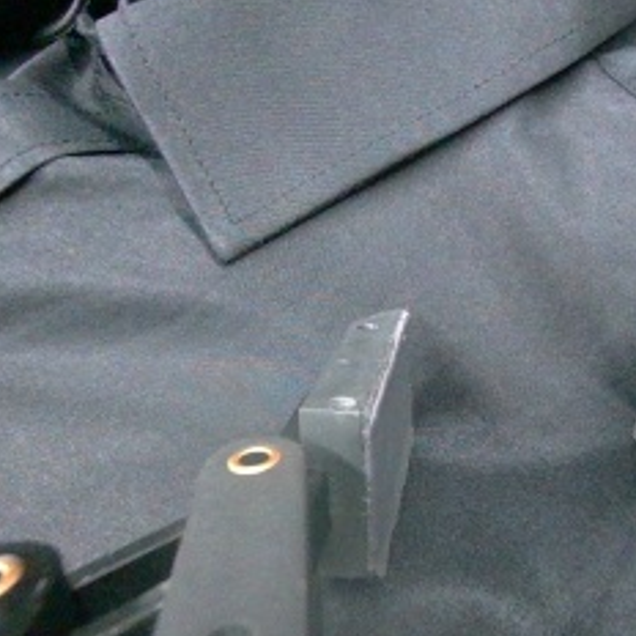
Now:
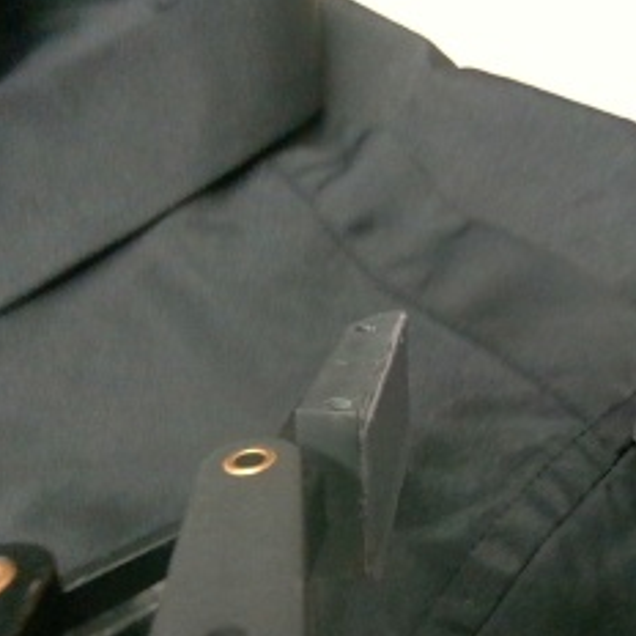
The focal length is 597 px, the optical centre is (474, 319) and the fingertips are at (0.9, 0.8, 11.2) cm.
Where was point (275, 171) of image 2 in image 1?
[605, 76]
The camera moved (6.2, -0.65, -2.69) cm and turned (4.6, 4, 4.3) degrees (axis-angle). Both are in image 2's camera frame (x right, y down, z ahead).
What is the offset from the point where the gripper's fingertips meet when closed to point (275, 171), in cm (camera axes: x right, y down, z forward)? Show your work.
Same point in image 1: (605, 76)
Lens distortion: small
Without the rotation = (605, 76) rotated by (-4.6, -4, -4.3) degrees = (543, 125)
Shift in x = 543 - 275 = 268 px
Pixels from centre = 543 - 474 = 69 px
Depth = (focal length * move right - pixels from centre * move ahead) / shift = (597 * 6.2 - 69 * (-2.69)) / 268 = (3701.4 - (-185.61)) / 268 = 3887.01 / 268 = 14.5 cm
Right of the camera = (x - centre x) * depth / focal length = (275 - 474) * 14.5 / 597 = -4.8 cm
Down from the camera = (y - centre y) * depth / focal length = (171 - 319) * 14.5 / 597 = -3.6 cm
Offset = (right, down, depth) - fingertips = (-4.8, -3.6, 14.5) - (0.9, 0.8, 11.2) = (-5.7, -4.4, 3.3) cm
Would the fingertips close on that exact spot? no
